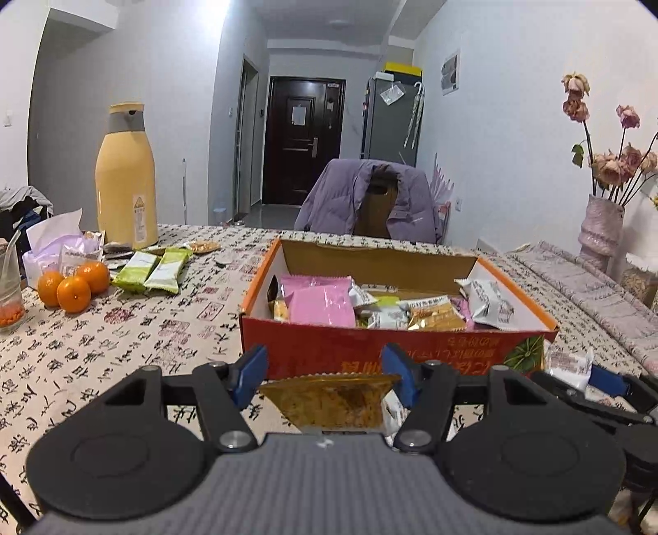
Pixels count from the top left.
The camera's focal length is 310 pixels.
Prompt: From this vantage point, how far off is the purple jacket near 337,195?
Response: about 49.3 in

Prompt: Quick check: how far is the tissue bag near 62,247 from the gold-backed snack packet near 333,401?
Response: about 19.7 in

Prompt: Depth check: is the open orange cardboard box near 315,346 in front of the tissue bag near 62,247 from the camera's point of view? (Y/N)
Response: Y

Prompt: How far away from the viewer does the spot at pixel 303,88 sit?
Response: about 163.0 in

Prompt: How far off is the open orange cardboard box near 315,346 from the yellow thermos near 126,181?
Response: about 20.1 in

